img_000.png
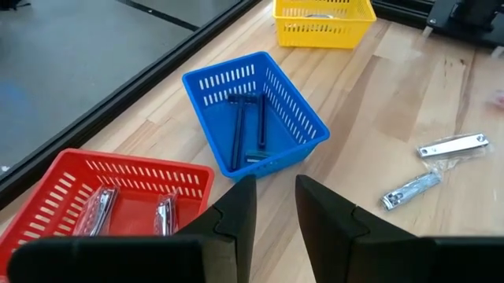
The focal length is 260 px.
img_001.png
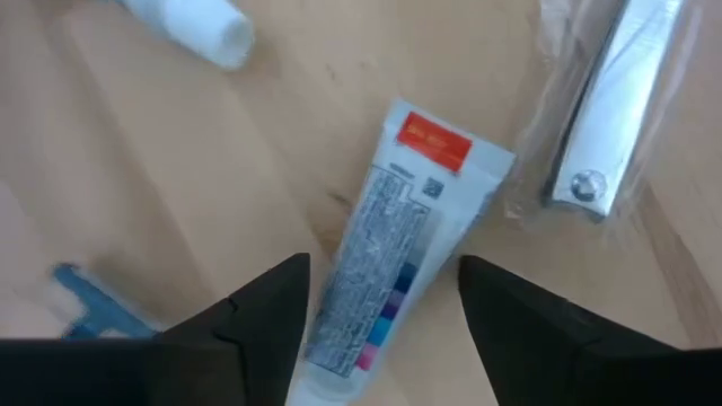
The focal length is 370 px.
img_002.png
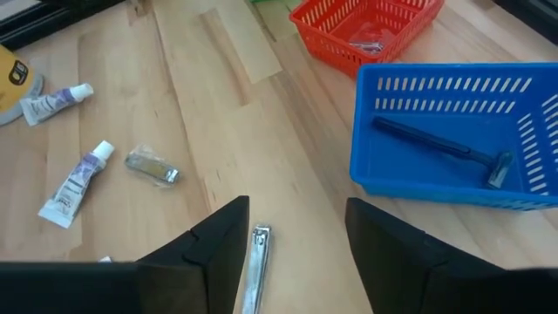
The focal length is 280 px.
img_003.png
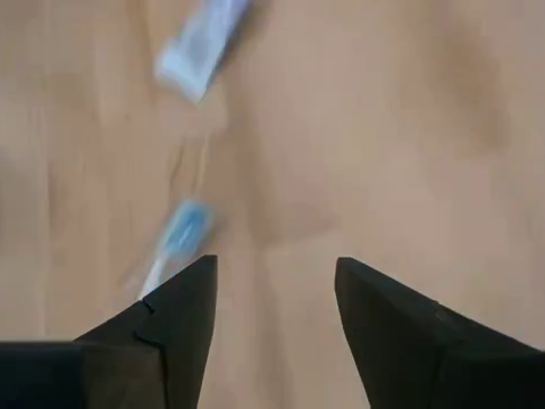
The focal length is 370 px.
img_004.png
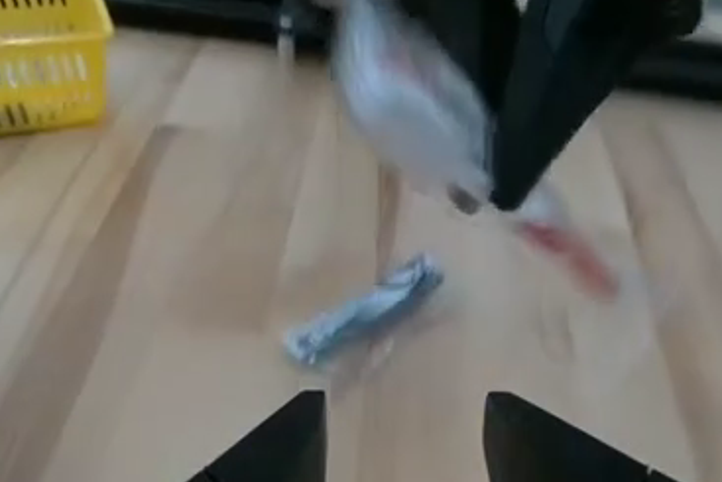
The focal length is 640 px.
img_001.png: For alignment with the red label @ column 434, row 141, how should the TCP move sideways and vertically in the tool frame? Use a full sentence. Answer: Lining the jaws up with the red label @ column 434, row 141 requires a translation of 1.0 cm to the right and 3.7 cm up.
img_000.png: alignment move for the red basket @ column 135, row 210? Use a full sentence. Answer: Getting the TCP in line with the red basket @ column 135, row 210 takes 13.5 cm to the left and 10.1 cm down.
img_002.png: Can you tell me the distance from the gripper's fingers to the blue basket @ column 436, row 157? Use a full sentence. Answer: Distance from the claw tips to the blue basket @ column 436, row 157 is estimated at 19.8 cm.
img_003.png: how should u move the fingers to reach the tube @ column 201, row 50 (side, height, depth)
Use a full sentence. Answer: The hand-frame displacement from the fingertips to the tube @ column 201, row 50 is 4.1 cm to the left, 6.6 cm up and 15.7 cm forward.
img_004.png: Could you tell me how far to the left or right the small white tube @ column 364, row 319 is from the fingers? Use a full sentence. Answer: The lateral offset of the small white tube @ column 364, row 319 from the gripper fingertips is 0.5 cm to the left.
